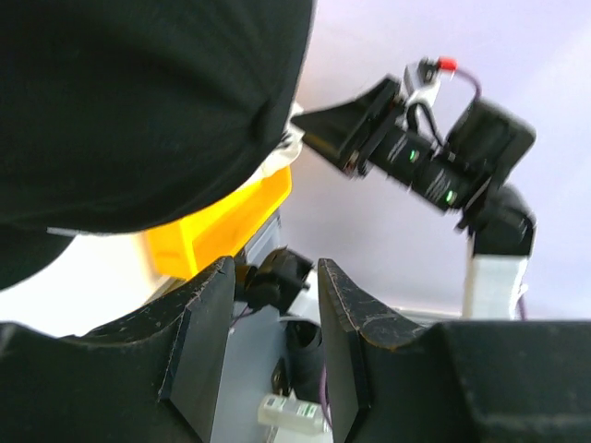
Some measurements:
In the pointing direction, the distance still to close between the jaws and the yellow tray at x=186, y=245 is 15.7 centimetres.
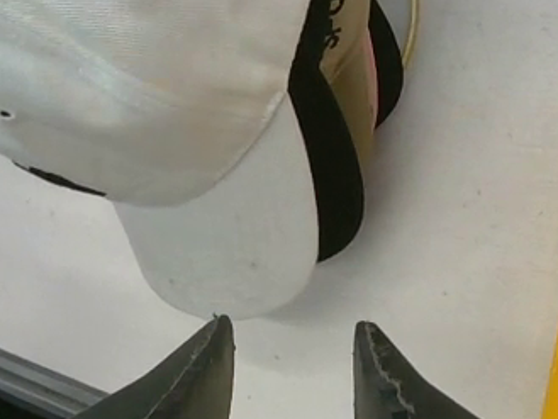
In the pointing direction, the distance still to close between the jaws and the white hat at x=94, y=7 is 10.4 centimetres.
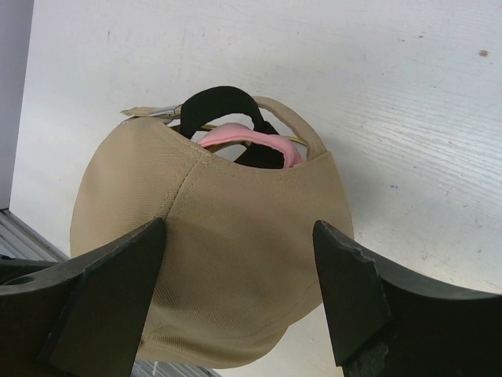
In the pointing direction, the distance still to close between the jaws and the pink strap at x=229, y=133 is 4.9 centimetres.
